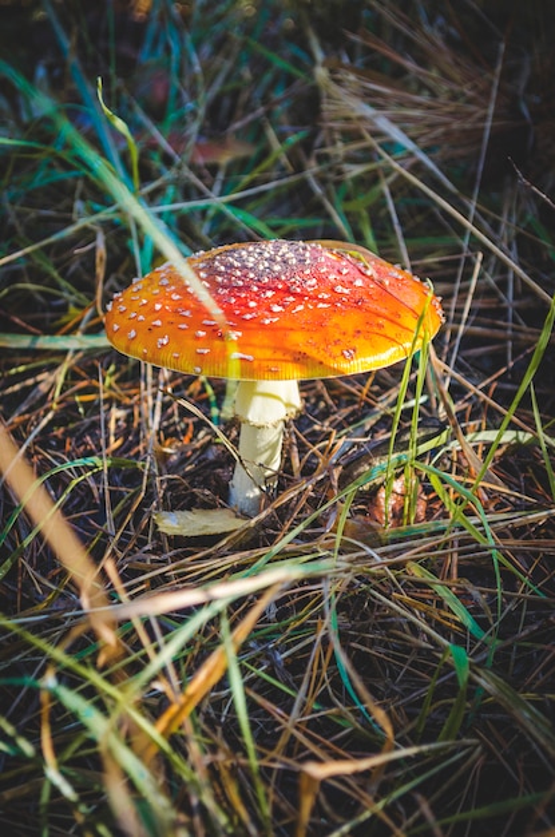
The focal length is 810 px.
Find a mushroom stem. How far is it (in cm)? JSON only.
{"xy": [261, 439], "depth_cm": 34.3}
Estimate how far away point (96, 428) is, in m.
0.392
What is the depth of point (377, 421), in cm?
38.7
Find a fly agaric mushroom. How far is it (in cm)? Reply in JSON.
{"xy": [274, 330], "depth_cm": 27.5}
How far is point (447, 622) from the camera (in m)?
0.279
